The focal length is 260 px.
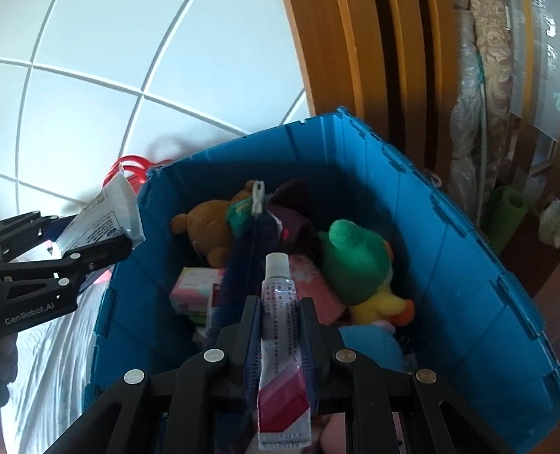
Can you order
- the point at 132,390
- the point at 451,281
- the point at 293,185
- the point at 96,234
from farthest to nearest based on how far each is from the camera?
the point at 293,185 → the point at 451,281 → the point at 96,234 → the point at 132,390

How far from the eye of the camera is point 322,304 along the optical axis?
0.327m

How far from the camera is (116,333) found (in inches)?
9.12

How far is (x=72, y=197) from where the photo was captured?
71.0cm

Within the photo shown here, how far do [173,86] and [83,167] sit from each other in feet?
1.300

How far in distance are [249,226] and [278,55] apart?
53.4cm

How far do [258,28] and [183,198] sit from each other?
1.625 ft

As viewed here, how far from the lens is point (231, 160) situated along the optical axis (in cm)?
50.5

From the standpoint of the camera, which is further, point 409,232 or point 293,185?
point 293,185

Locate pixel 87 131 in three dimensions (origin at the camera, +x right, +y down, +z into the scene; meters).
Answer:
(-0.579, -0.294, 0.605)

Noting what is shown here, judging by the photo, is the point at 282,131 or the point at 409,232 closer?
the point at 409,232

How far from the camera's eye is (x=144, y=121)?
0.651m

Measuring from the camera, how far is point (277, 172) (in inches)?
21.02

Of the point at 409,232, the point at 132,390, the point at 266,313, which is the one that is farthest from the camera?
the point at 409,232

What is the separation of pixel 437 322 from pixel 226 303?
26.1cm

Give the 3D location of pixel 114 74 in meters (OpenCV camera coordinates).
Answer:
(-0.454, -0.426, 0.533)

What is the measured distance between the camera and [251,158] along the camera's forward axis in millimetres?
509

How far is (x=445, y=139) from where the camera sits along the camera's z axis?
0.735m

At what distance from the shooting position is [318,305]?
0.323 metres

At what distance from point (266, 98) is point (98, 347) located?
718 millimetres

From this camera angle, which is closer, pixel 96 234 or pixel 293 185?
pixel 96 234

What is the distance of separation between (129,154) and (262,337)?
78.8 centimetres

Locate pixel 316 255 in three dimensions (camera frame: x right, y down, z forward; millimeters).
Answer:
(52, 40, 378)
